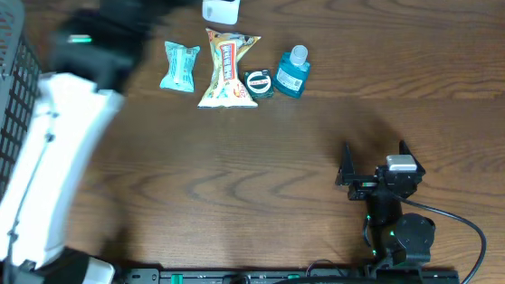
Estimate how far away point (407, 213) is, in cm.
60.6
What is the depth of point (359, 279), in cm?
70.1
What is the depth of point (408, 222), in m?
0.600
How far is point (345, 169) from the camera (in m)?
0.711
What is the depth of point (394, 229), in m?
0.601
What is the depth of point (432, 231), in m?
0.594
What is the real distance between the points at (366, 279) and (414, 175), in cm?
19.5
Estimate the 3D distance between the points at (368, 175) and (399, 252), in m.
0.138
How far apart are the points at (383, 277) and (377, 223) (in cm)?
8.5
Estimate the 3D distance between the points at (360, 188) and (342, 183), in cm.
3.8
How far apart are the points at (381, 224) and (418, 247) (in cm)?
10.1
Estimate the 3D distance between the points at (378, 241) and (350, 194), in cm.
9.4
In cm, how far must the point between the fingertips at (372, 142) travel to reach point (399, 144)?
4.8
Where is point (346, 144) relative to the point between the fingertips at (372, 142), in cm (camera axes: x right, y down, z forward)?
-5.1, 0.3, -0.8
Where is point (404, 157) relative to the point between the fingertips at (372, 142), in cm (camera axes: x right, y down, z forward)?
5.5, 2.8, -0.9
